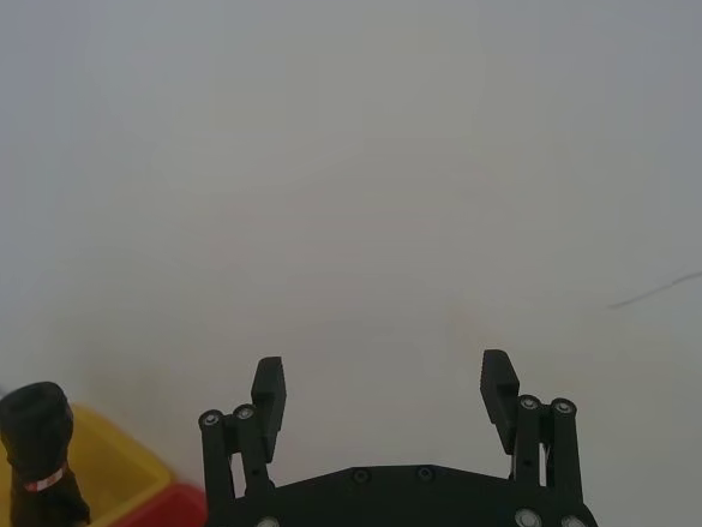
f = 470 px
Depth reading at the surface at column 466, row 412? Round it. Roughly 29 centimetres from the viewpoint.
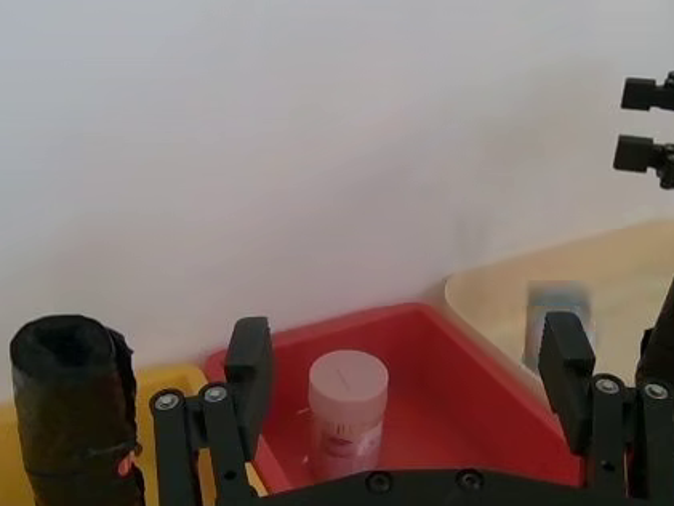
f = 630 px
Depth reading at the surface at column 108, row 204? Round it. Roughly 35 centimetres from the viewpoint.
